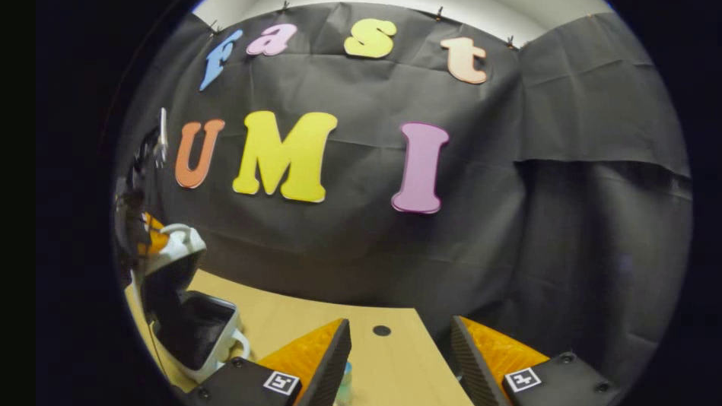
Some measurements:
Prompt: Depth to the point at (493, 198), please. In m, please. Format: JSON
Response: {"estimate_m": 0.802}

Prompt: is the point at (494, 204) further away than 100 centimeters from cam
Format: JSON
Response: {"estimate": false}

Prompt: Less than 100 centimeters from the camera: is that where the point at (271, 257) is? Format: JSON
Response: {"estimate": true}

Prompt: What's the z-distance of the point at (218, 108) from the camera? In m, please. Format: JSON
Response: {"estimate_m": 0.725}

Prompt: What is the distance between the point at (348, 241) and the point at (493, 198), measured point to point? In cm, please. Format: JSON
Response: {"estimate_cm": 53.4}

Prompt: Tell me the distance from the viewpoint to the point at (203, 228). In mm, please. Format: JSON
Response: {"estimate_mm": 744}

